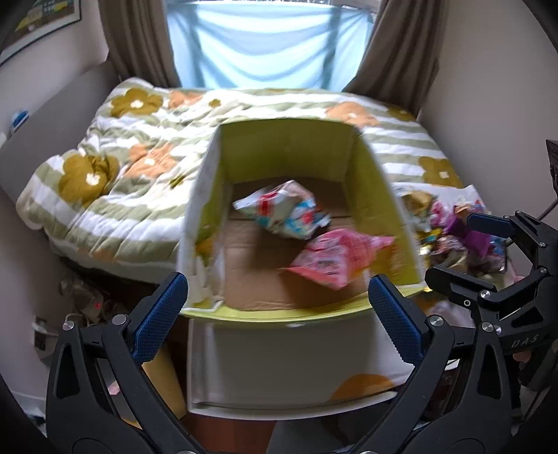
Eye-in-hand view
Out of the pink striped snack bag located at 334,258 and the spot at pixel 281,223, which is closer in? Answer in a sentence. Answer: Weighing the pink striped snack bag located at 334,258 against the spot at pixel 281,223 for camera distance, the nearer is the pink striped snack bag located at 334,258.
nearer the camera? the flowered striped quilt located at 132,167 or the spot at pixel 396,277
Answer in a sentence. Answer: Of the flowered striped quilt located at 132,167 and the spot at pixel 396,277, the lower depth value goes to the spot at pixel 396,277.
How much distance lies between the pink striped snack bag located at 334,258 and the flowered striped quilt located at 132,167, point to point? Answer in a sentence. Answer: The actual distance between the pink striped snack bag located at 334,258 and the flowered striped quilt located at 132,167 is close to 81.3cm.
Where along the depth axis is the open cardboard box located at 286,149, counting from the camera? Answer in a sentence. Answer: The range from the camera to the open cardboard box located at 286,149 is 38.7cm.
